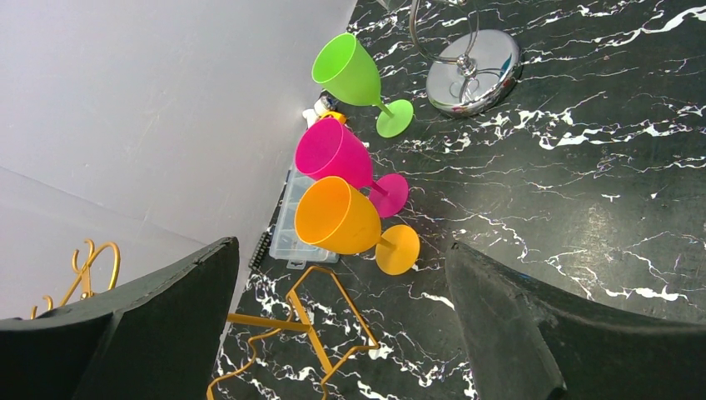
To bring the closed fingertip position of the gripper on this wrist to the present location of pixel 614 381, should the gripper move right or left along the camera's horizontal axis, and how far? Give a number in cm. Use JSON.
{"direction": "right", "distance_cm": 4.6}

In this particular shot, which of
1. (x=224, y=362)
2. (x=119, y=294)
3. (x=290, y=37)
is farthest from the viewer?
(x=290, y=37)

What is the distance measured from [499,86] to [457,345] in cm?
34.7

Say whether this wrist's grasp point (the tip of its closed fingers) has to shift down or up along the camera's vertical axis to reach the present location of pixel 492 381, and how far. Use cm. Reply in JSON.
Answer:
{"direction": "down", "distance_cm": 3.3}

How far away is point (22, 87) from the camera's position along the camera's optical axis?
47.5 cm

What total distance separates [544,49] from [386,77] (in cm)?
27.6

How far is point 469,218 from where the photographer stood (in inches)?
18.60

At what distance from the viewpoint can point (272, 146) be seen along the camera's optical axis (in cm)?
75.1

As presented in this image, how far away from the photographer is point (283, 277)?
664 mm

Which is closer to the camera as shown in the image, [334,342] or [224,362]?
[334,342]

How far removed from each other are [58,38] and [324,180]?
0.431 m

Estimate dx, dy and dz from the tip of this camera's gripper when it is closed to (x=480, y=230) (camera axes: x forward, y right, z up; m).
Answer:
(0.308, 0.173, -0.017)

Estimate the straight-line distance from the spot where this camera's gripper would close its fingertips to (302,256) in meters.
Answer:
0.460

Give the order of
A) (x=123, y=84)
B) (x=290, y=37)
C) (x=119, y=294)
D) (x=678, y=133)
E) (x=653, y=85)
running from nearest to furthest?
(x=119, y=294)
(x=678, y=133)
(x=653, y=85)
(x=123, y=84)
(x=290, y=37)

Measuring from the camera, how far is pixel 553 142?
439mm

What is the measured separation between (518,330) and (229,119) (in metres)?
0.675

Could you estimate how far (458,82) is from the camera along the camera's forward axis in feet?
1.754

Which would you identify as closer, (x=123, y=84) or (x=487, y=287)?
(x=487, y=287)

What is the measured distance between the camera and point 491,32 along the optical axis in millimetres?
534

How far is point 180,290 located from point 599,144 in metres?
0.462

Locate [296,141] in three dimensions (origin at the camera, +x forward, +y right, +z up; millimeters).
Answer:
(791, -109, 136)

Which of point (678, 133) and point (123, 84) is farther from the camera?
point (123, 84)

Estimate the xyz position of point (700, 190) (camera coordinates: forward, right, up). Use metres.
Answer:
(0.335, 0.334, 0.012)

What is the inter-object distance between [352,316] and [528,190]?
0.297m

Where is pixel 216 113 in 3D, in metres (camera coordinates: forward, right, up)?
(0.661, -0.240, 0.165)

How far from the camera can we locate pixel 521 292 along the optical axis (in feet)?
0.293

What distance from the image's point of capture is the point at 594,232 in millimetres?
377
